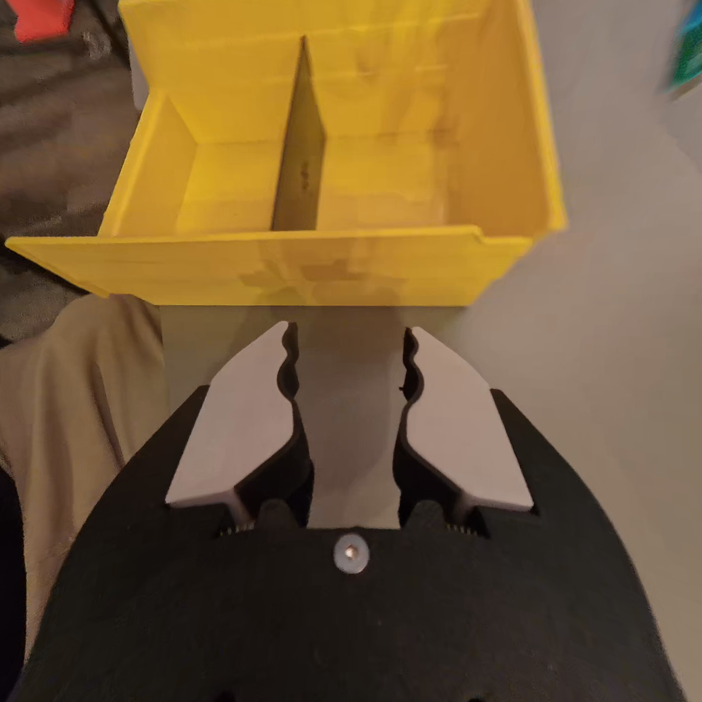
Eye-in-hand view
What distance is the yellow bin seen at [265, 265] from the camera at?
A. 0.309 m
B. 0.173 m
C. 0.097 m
B
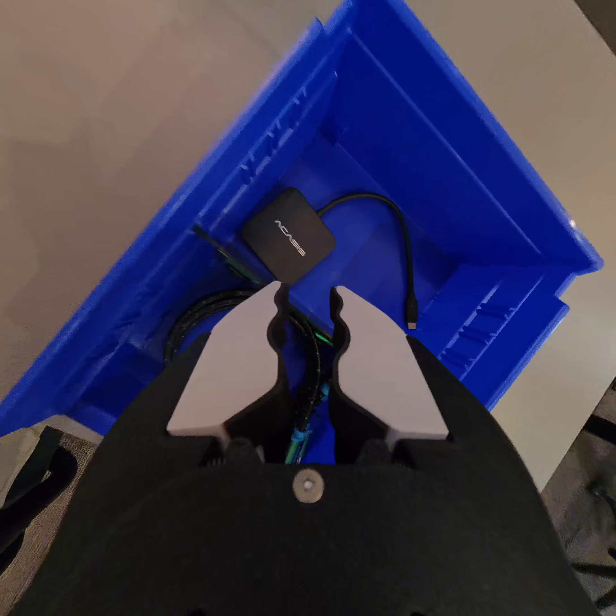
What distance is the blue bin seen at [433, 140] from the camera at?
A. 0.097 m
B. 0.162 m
B
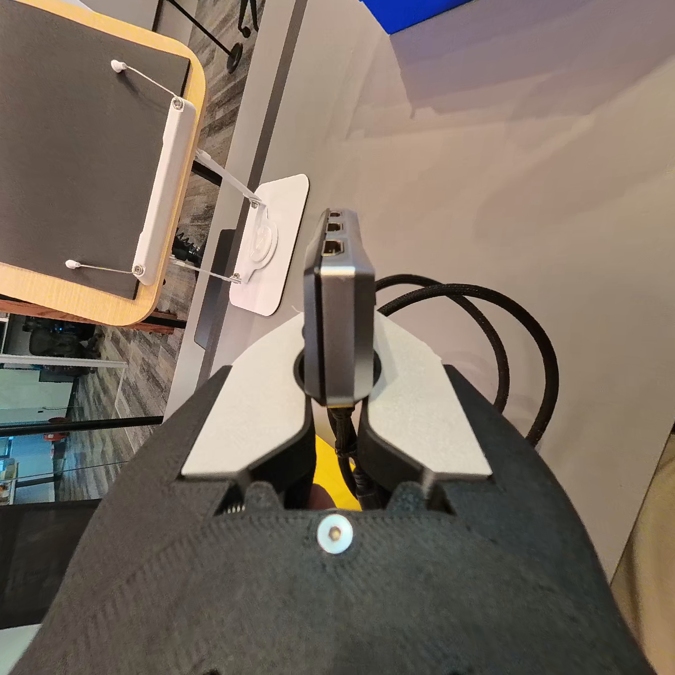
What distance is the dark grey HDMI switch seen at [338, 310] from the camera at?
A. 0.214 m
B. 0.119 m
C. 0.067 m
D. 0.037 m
C
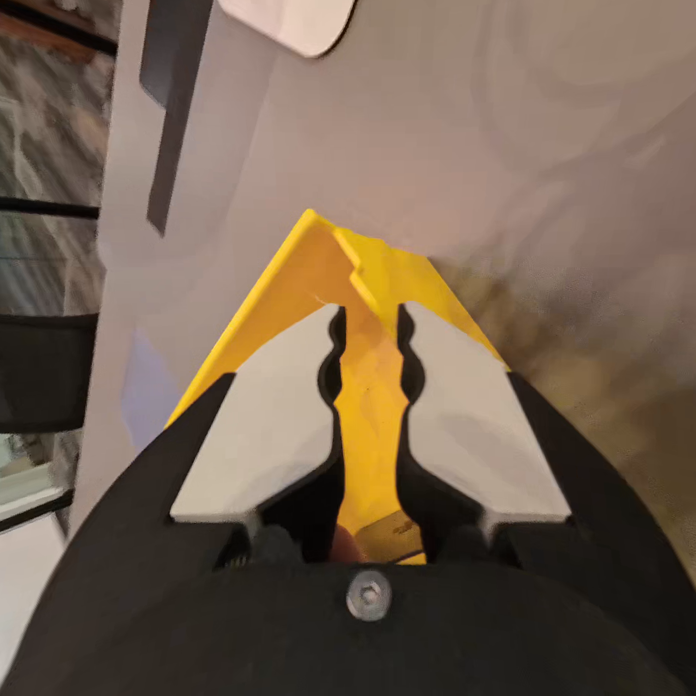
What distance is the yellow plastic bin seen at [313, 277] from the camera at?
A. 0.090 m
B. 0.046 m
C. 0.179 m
C
